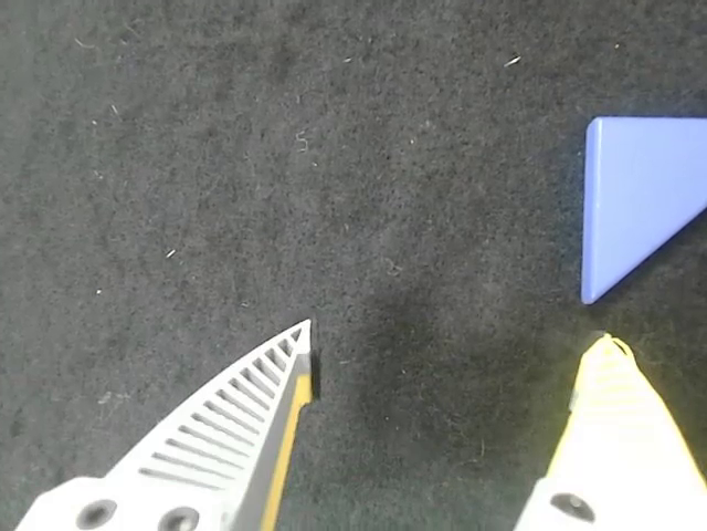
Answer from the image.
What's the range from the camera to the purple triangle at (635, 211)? Around 122 mm.
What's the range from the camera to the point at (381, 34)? Around 150 mm.
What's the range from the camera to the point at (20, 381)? Around 153 mm.
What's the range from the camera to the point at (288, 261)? Around 143 mm.
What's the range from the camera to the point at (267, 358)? Around 111 mm.
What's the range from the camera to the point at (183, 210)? Around 150 mm.
